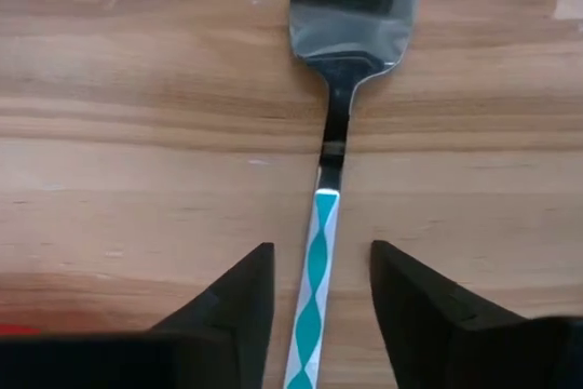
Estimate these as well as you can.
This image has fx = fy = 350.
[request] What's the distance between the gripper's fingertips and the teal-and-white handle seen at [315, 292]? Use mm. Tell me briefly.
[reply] From the end effector fingertips to the teal-and-white handle seen at [315, 292] it is 15 millimetres.
